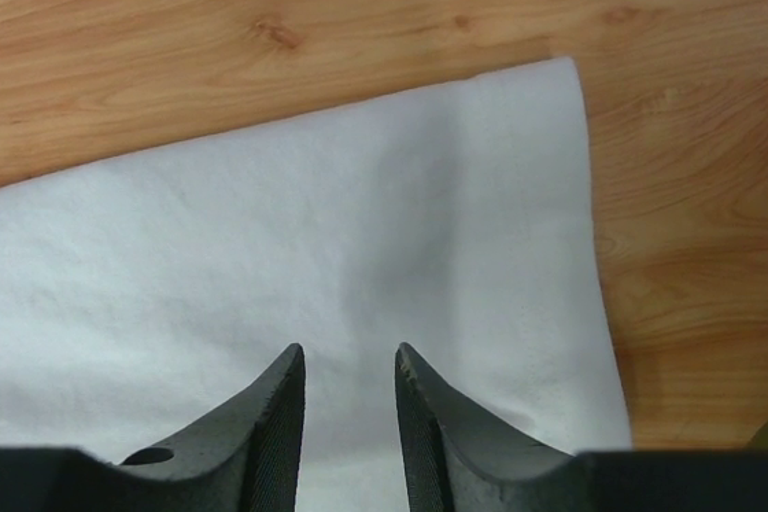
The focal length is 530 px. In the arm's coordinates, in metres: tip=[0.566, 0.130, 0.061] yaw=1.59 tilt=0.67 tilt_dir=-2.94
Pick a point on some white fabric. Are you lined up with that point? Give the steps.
White fabric: pixel (106, 297)
Spot straight below the gripper: (366, 323)
Error right in the picture ≈ -0.096 m
Error up in the picture ≈ 0.007 m
Picture right, in the arm's axes = (cos(yaw), sin(yaw)) = (cos(1.59), sin(1.59)) = (-0.019, 1.000)
Picture up, in the arm's axes = (-sin(yaw), cos(yaw)) = (-1.000, -0.019)
Move = error right * picture right + error up * picture up = -0.096 * (-0.019, 1.000) + 0.007 * (-1.000, -0.019) = (-0.005, -0.096) m
New position = tip + move = (0.566, 0.130) + (-0.005, -0.096) = (0.561, 0.034) m
Length of the move = sqrt((-0.005)^2 + (-0.096)^2) = 0.096 m
Lined up (within 0.02 m)? 0.096 >= 0.02, so no
